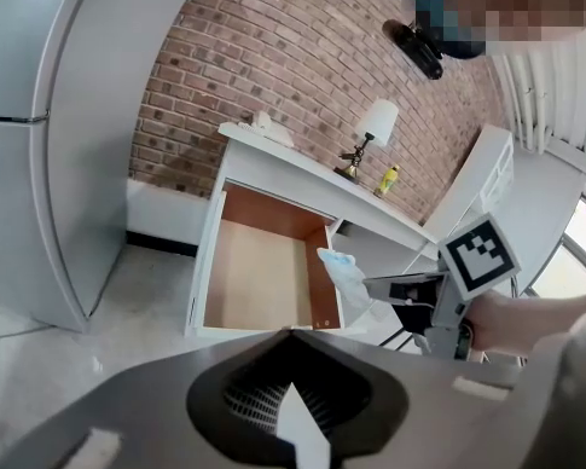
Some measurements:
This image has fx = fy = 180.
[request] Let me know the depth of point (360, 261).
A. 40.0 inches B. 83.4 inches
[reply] A
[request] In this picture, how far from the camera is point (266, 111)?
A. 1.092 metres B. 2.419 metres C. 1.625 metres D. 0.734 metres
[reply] D
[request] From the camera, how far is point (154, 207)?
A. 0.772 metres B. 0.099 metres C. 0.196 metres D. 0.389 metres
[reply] A
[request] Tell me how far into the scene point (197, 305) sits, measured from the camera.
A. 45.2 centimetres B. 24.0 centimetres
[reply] B
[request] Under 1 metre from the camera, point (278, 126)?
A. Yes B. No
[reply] A
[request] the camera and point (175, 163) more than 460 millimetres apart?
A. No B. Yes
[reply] B
